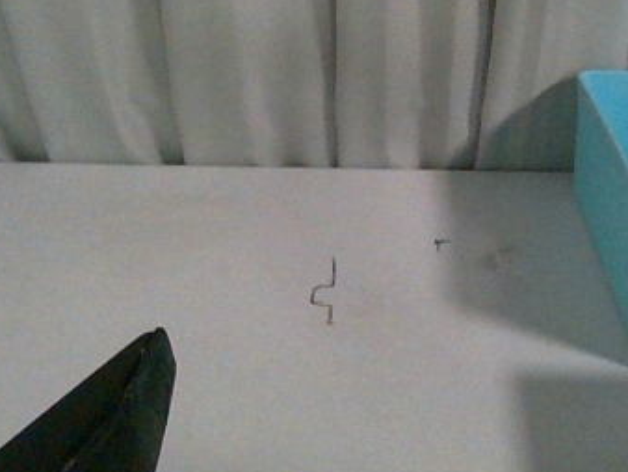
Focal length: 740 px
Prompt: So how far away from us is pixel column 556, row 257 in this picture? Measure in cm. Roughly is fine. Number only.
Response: 53

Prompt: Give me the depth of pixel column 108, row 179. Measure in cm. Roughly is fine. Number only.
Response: 65

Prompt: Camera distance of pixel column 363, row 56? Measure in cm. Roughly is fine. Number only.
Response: 57

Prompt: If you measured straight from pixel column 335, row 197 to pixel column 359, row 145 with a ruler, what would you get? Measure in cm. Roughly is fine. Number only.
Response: 5

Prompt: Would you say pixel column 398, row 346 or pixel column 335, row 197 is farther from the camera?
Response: pixel column 335, row 197

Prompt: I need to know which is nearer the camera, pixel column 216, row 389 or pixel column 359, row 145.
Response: pixel column 216, row 389

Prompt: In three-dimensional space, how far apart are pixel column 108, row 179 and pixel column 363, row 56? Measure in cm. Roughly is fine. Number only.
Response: 25

